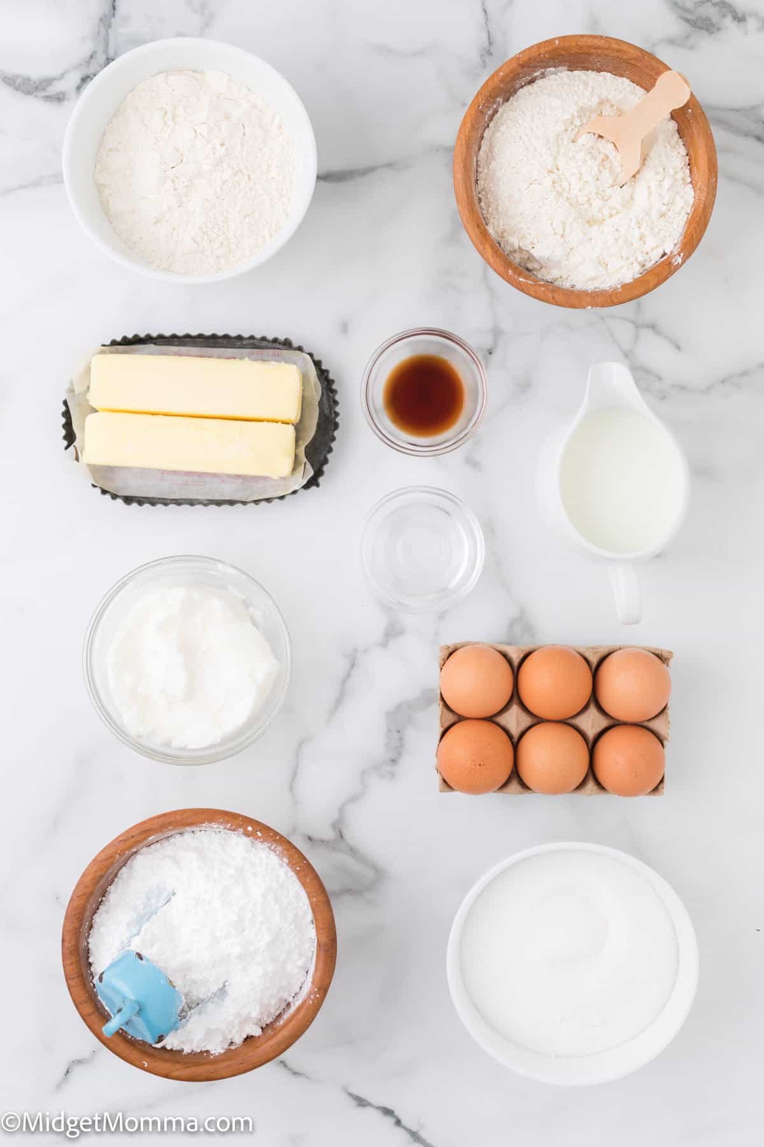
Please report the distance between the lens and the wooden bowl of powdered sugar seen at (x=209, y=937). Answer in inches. around 26.8 inches
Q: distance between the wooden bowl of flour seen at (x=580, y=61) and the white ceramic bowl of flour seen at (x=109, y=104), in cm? around 26.5 centimetres
